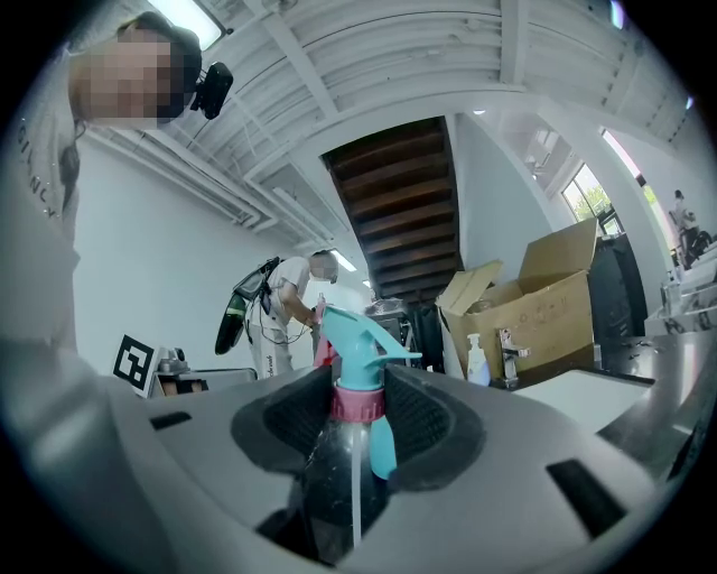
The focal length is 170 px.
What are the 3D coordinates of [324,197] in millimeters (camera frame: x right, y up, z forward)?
(-406, 1061, 1890)

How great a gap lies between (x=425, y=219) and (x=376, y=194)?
622mm

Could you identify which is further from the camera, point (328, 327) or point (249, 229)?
point (249, 229)

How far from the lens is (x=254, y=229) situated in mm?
2021

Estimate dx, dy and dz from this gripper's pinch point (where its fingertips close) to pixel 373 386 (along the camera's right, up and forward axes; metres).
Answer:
(0.016, -0.005, -0.018)

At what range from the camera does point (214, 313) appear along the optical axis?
142.3 cm

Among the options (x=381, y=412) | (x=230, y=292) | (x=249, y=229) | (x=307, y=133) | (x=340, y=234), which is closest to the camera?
(x=381, y=412)

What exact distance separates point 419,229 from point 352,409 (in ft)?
7.197

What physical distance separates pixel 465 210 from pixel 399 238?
86.9 cm

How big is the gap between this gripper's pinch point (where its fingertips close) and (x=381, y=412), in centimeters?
3.7

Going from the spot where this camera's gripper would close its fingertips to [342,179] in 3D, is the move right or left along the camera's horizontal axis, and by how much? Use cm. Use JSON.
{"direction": "left", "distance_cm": 16.6}

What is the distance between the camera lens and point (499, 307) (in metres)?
0.458

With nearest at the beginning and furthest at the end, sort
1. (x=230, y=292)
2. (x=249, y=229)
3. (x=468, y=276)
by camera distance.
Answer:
(x=468, y=276) < (x=230, y=292) < (x=249, y=229)

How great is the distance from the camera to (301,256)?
309.1cm

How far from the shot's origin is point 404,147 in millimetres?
1343

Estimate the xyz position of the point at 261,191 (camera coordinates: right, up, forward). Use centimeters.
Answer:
(-102.2, 100.3, 151.6)

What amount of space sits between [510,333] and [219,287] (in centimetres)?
226.5

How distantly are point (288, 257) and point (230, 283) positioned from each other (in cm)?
118.1

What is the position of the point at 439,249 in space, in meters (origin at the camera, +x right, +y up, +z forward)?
(1.070, 0.473, 2.060)

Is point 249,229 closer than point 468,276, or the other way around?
point 468,276

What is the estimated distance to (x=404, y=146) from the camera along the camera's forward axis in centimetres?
133.4

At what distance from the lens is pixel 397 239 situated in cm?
206.4

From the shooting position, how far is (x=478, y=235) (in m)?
1.550

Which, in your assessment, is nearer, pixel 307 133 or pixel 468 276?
pixel 468 276

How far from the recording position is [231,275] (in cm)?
169.8

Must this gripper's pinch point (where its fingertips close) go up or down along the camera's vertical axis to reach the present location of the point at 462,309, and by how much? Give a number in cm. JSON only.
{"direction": "down", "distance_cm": 3.9}

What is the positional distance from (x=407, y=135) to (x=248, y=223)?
82.57 inches
